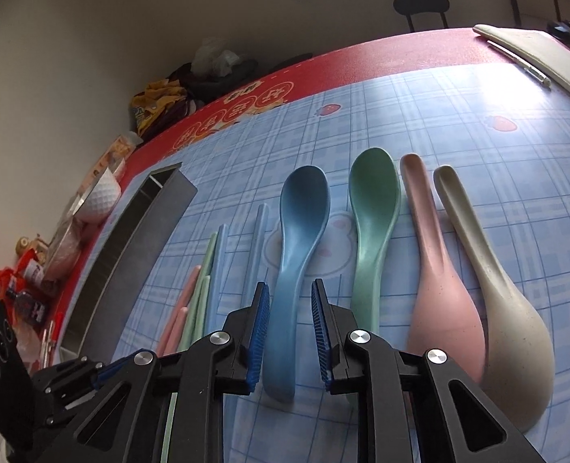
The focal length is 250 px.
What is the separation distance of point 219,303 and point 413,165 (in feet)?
0.52

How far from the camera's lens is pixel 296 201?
0.17 meters

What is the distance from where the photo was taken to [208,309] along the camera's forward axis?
16.3cm

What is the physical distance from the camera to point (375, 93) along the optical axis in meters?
0.23

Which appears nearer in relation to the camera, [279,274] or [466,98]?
[279,274]

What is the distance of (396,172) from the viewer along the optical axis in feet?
0.45

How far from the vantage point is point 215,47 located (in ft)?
2.73

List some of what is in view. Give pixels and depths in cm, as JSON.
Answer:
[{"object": "blue spoon", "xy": [299, 221], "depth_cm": 15.9}]

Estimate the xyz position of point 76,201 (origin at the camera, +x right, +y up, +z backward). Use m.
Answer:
(-0.626, 0.089, -0.556)

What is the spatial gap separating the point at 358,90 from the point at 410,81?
63 mm

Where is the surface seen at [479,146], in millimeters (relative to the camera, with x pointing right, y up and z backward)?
(140, 61, -133)

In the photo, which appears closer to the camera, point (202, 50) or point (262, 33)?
point (202, 50)

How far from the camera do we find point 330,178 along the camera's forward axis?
0.19 m

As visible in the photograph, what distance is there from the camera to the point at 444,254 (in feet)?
0.34

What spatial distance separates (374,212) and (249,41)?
1.24m

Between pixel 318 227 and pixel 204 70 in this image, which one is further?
pixel 204 70

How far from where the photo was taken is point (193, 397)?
51mm

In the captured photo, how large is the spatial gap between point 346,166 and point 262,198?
0.249 ft
